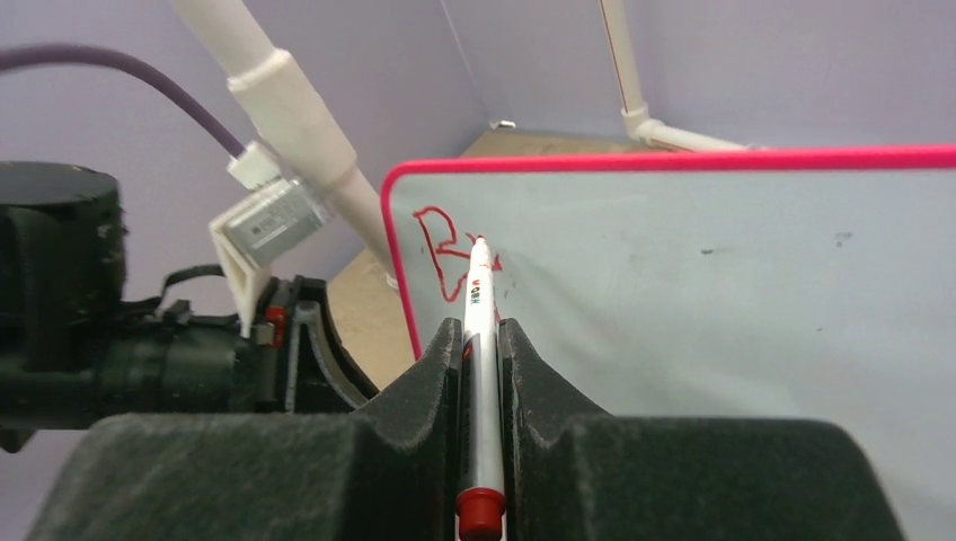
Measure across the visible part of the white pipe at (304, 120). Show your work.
True size: about 3.3 cm
Edges: (271, 144), (326, 106)
Apparent size = sqrt((326 - 271)^2 + (144 - 106)^2) = 67 px
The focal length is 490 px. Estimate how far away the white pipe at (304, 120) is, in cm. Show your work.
Depth = focal length * true size / apparent size = 490 * 3.3 / 67 = 24.1 cm
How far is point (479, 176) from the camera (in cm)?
22.1
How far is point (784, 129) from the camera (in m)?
0.551
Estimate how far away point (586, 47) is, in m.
0.647
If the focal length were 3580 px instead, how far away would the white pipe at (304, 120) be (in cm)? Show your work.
Depth = focal length * true size / apparent size = 3580 * 3.3 / 67 = 176.3 cm
